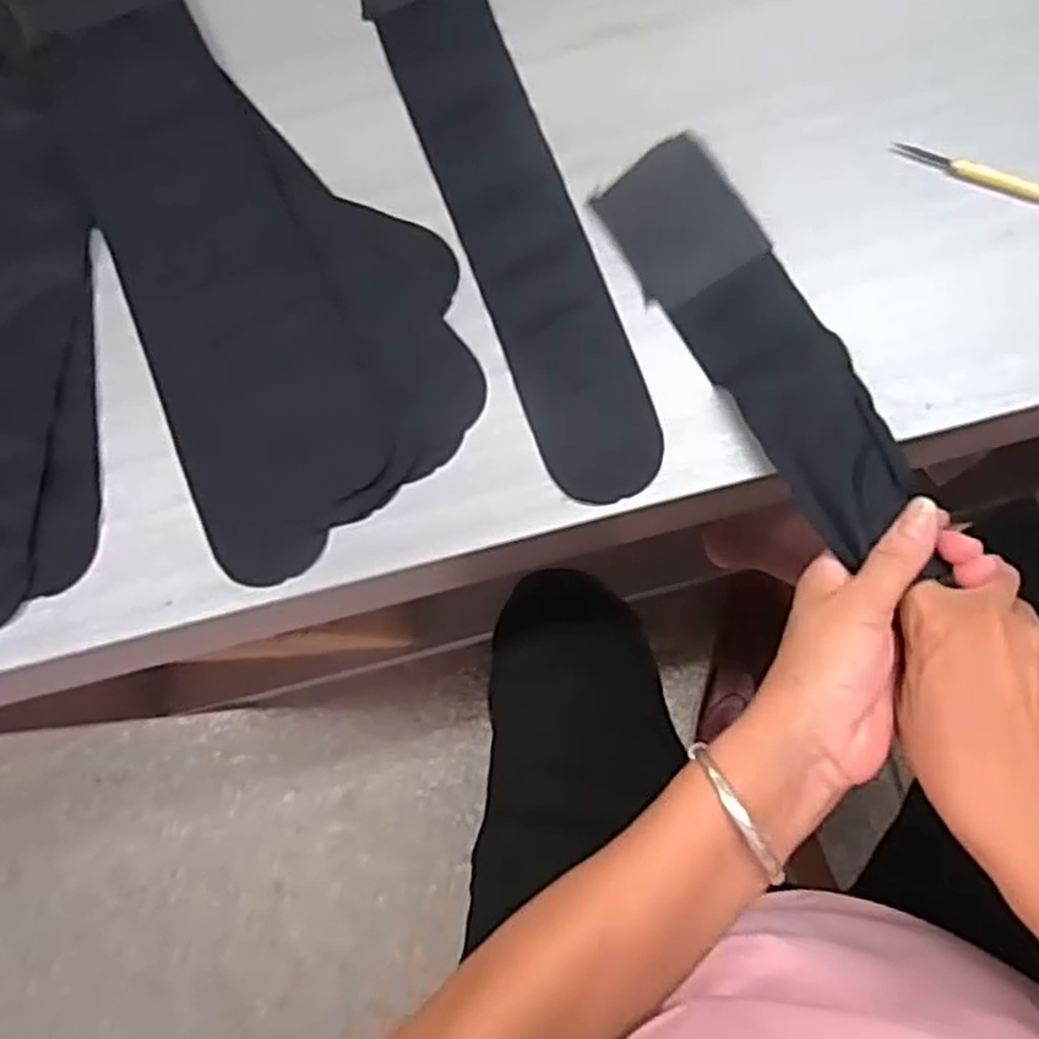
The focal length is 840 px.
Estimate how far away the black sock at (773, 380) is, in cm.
45.8
